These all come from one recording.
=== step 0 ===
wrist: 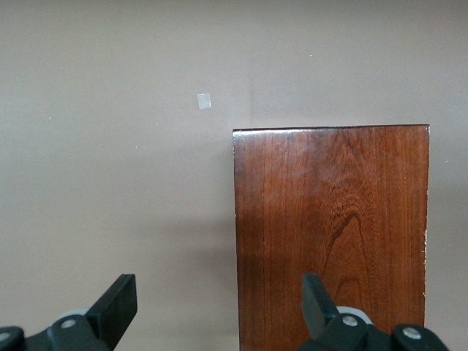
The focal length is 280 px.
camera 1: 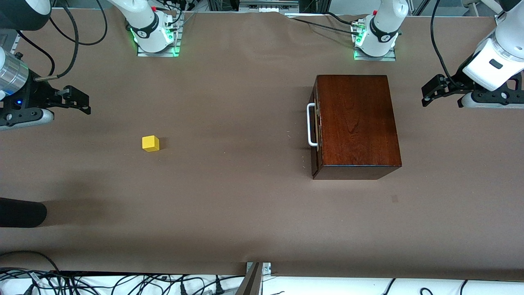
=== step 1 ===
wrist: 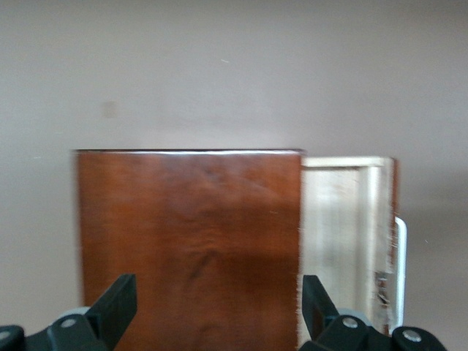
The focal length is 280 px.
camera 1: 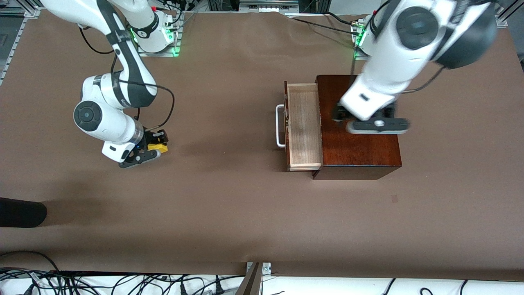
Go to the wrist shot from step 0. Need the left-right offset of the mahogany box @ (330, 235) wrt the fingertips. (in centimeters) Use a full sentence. For the fingers to line up with the mahogany box @ (330, 235), the hand should shift 13.5 centimeters to the right.
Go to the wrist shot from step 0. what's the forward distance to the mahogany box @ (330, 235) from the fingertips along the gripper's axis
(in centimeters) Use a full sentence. The gripper's remaining advance to be level with the mahogany box @ (330, 235) is 21.0 centimeters.
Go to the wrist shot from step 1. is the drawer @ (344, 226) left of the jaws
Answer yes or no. No
